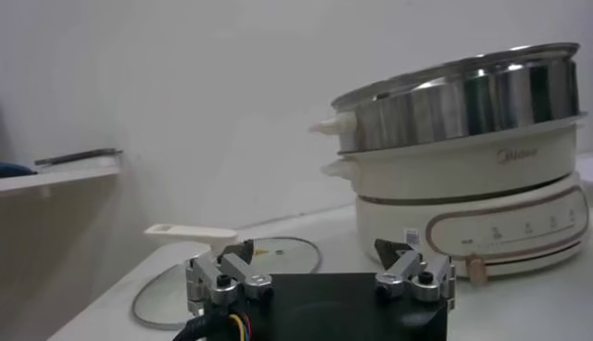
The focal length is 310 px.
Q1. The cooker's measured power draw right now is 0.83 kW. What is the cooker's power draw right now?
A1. 0.83 kW

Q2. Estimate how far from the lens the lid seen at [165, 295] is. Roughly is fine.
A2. Depth: 455 millimeters.

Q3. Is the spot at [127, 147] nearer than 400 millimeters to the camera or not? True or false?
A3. False.

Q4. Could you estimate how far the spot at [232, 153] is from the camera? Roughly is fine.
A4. 751 millimeters from the camera.

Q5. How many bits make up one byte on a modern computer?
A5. Eight bits.

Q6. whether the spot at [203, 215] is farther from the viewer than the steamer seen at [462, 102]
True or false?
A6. True.

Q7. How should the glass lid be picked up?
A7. Grip it firmly by its handle and lift slowly so the glass doesn't knock against anything.

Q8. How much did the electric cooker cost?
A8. Can't tell from the photo.

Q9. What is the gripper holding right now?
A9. The gripper isn't holding anything; its jaws are open and empty.

